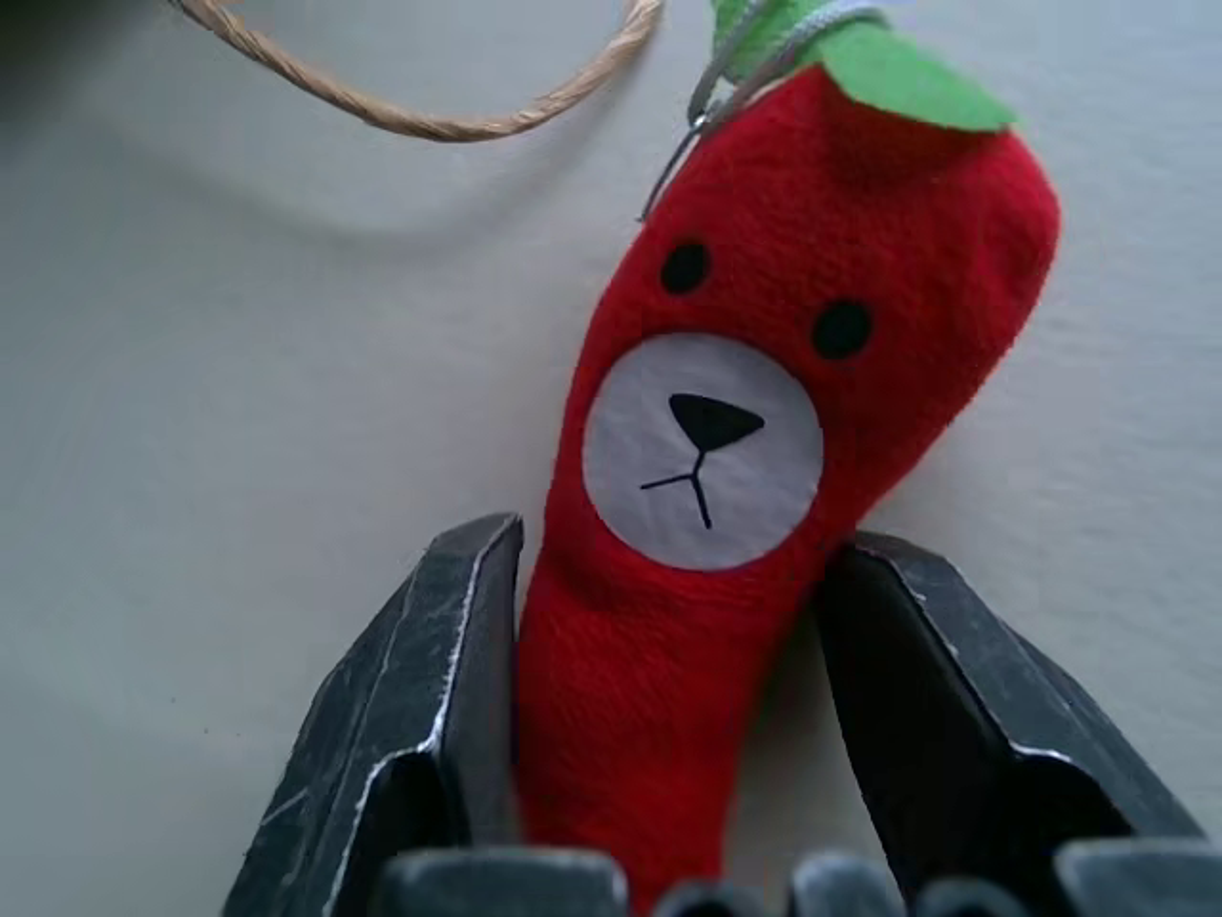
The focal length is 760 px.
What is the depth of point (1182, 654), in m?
0.09
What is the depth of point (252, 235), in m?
0.13
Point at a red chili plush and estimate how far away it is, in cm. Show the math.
Pixel: (842, 258)
Edge pixels: (527, 823), (918, 123)
Span in pixels = √((918 - 527)² + (823 - 123)²) = 802 px
Physical span ≈ 8.3 cm
Distance from the camera = focal length × physical span / span in pixels = 760 × 8.3 / 802 = 7.9 cm
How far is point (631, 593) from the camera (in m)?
0.09
